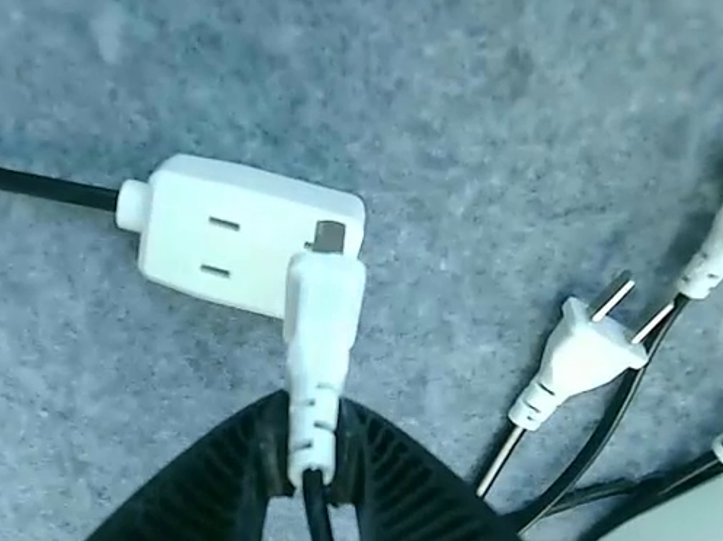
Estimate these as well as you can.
The depth of the surface at (623, 71) is 15 cm.
From where the picture was taken, the surface at (527, 57) is about 15 cm away.
Taking depth into account, the surface at (216, 485) and the surface at (525, 112) are 11 cm apart.
Comparing the surface at (29, 358) with the surface at (216, 485), the object at greater depth is the surface at (29, 358).
